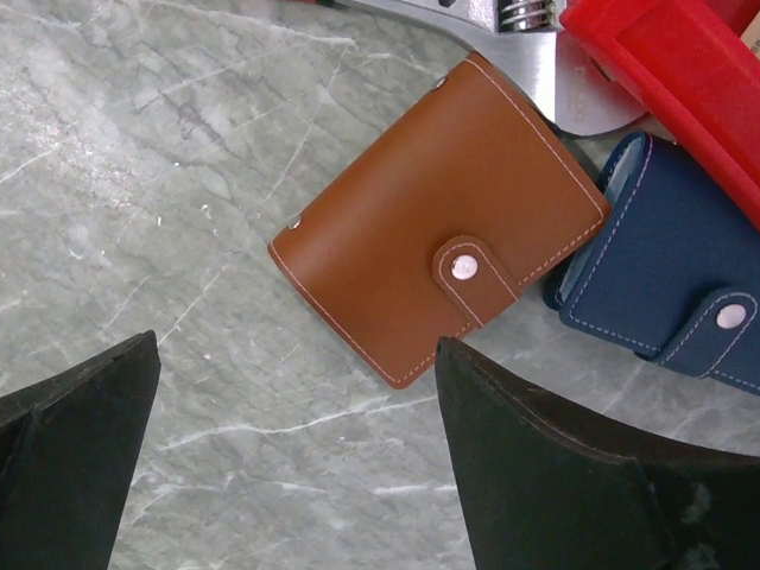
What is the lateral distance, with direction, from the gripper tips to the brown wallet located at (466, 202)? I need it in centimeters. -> My estimate is 6.0 centimeters right.
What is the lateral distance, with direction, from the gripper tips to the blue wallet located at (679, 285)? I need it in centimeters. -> My estimate is 13.8 centimeters right.
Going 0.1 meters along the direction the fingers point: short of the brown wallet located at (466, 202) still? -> No.
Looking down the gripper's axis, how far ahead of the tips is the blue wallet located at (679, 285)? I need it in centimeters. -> I'd say 3.7 centimeters.
